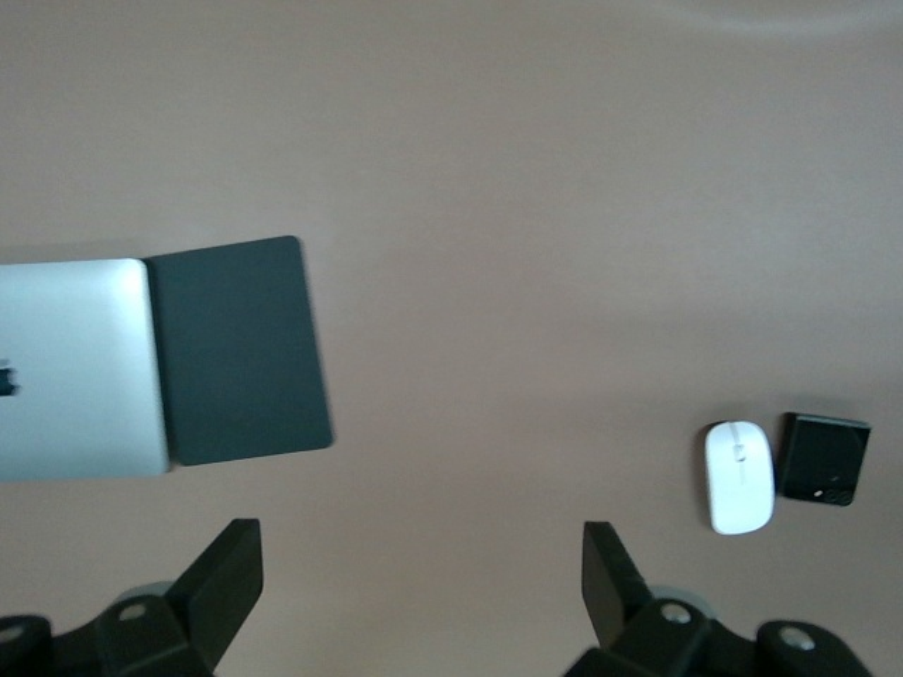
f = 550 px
* **the white mouse at (738, 452) longest dimension:** 107 mm
* **the white mouse at (738, 452) est. width:** 59 mm
